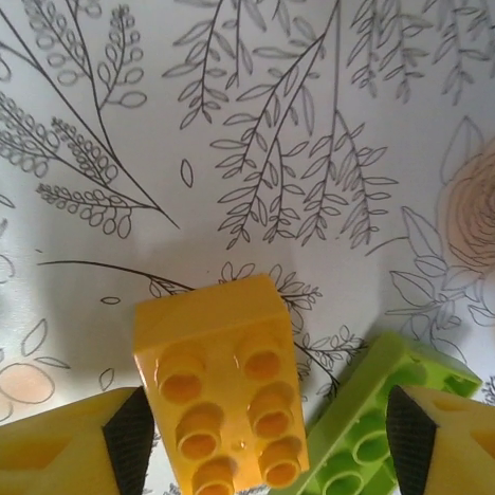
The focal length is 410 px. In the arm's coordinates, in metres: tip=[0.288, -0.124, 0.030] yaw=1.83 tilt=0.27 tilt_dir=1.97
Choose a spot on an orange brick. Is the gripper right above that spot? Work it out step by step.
Orange brick: at (221, 386)
Where the gripper would land: (269, 405)
Gap right in the picture ~ -0.010 m
Gap up in the picture ~ 0.012 m
Picture right, in the arm's axes = (cos(yaw), sin(yaw)) = (cos(1.83), sin(1.83)) = (-0.256, 0.967)
Picture up, in the arm's axes = (-sin(yaw), cos(yaw)) = (-0.967, -0.256)
Move = gap right * picture right + gap up * picture up = -0.010 * (-0.256, 0.967) + 0.012 * (-0.967, -0.256) = (-0.009, -0.013) m
New position = tip + move = (0.288, -0.124) + (-0.009, -0.013) = (0.279, -0.137) m
Distance to move = sqrt((-0.009)**2 + (-0.013)**2) = 0.016 m
Lined up (within 0.02 m)? 0.016 < 0.02, so yes
